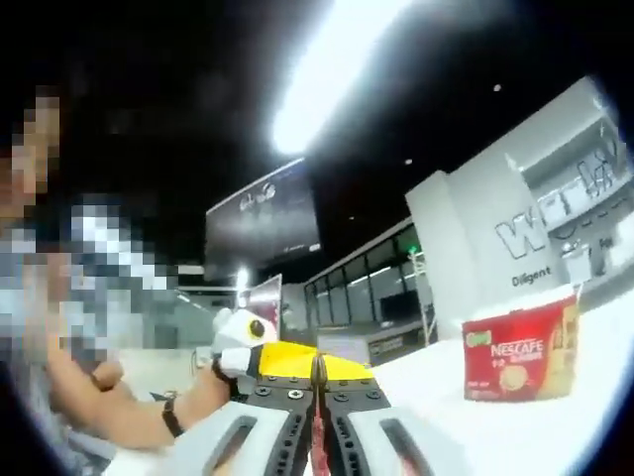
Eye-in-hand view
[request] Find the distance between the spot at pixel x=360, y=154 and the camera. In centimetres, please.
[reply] 205.7 centimetres.
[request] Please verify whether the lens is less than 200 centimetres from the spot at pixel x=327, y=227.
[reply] No.
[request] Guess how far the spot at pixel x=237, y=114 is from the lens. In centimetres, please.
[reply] 141.6 centimetres.
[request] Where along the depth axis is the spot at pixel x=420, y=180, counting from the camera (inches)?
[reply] 98.1 inches.
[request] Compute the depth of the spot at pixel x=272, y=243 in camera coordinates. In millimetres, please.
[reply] 658 millimetres.
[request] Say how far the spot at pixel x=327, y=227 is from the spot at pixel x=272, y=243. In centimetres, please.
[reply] 288.9 centimetres.
